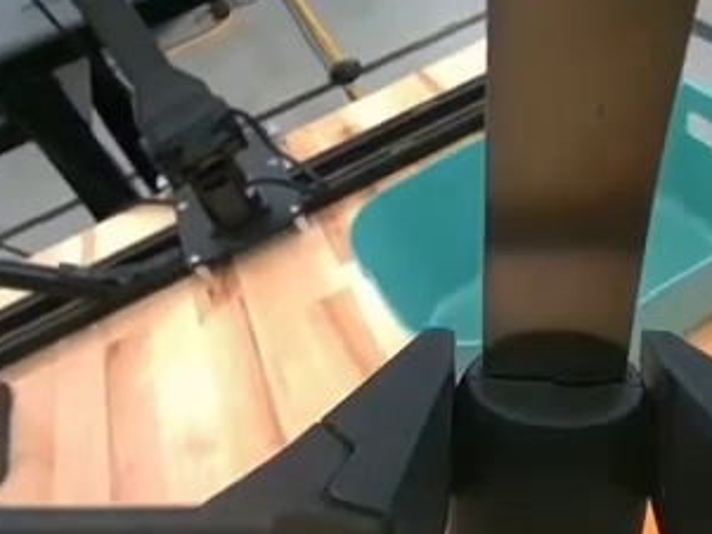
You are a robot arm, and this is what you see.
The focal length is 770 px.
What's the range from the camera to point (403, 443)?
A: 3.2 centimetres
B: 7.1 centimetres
B: 7.1 centimetres

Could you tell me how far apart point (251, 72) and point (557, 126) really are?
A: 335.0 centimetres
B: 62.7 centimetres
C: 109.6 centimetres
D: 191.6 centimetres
A: 335.0 centimetres

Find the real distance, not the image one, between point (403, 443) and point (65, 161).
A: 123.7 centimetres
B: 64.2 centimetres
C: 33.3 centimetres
A: 123.7 centimetres

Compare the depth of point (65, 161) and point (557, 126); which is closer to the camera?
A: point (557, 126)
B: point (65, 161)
A: point (557, 126)

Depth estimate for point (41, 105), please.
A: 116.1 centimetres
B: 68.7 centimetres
A: 116.1 centimetres

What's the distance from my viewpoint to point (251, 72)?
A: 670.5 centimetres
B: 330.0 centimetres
B: 330.0 centimetres

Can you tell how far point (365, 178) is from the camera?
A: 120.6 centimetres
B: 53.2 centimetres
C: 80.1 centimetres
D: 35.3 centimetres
C: 80.1 centimetres

